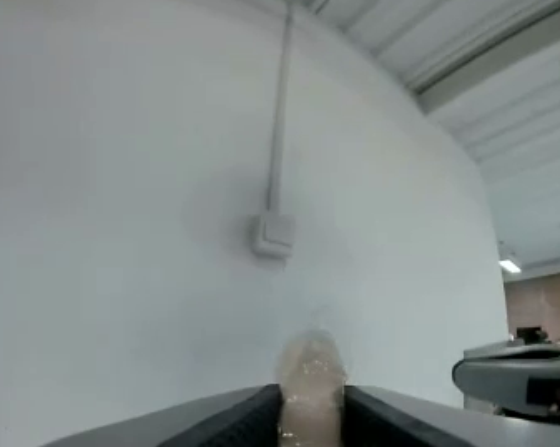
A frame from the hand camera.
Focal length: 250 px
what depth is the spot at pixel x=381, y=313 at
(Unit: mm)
661 mm.
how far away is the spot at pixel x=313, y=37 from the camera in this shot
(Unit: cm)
98.6 cm.
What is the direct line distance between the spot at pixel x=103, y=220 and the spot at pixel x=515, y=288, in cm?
609.7 cm.
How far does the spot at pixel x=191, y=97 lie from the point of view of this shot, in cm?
58.5 cm.
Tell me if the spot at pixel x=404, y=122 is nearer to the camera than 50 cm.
No.
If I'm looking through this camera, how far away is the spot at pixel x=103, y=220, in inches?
16.2 in.
